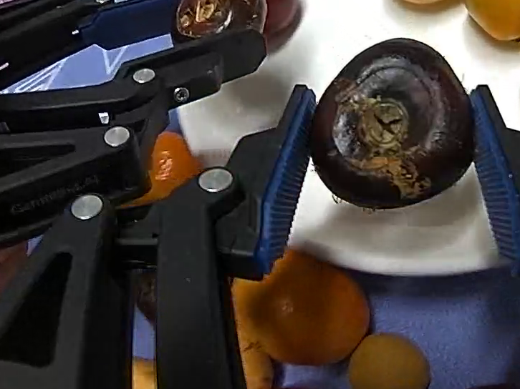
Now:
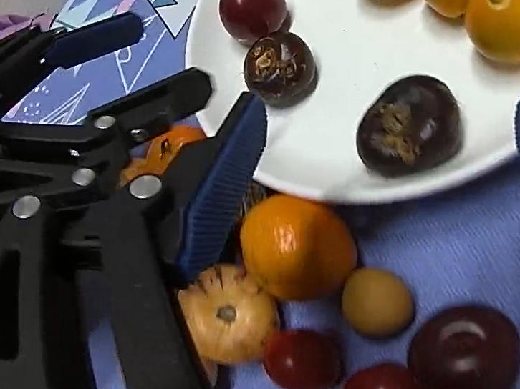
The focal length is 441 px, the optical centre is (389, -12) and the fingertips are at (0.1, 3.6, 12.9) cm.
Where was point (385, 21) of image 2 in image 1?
[418, 30]
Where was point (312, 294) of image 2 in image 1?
[313, 360]
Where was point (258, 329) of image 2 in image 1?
[251, 382]
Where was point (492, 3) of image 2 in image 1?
out of view
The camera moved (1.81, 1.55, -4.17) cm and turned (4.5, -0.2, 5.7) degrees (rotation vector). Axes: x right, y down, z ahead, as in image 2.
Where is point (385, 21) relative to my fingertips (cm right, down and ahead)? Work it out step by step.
Match in image 1: (418, 30)
Lens distortion: small
Corrected for the turn = (418, 30) rotated by (-4.5, 0.2, -5.7) degrees = (426, 62)
Shift in x = 426 - 385 = 41 px
Pixels from centre = 426 - 389 = 37 px
Depth = (focal length × move right - pixels from centre × move ahead) / shift = (441 × 1.81 - 37 × (-4.17)) / 41 = (798.21 - (-154.29)) / 41 = 952.5 / 41 = 23.2 cm
Right of the camera = (x - centre x) × depth / focal length = (385 - 389) × 23.2 / 441 = -0.2 cm
Down from the camera = (y - centre y) × depth / focal length = (21 - (-12)) × 23.2 / 441 = 1.7 cm
Offset = (right, down, depth) - fingertips = (-0.2, 1.7, 23.2) - (0.1, 3.6, 12.9) = (-0.3, -1.9, 10.3) cm
If I closed now, would that point be between the fingertips? no
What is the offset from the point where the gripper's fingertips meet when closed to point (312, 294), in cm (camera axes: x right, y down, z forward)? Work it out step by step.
Match in image 1: (313, 360)
Lens distortion: too large to triangulate
Depth by eye ≈ 13.6 cm
Right of the camera ≈ -2.9 cm
Down from the camera ≈ 11.6 cm
Offset = (right, down, depth) - fingertips = (-2.9, 11.6, 13.6) - (0.1, 3.6, 12.9) = (-3.0, 8.0, 0.7) cm
If I closed now, would that point be between the fingertips? no
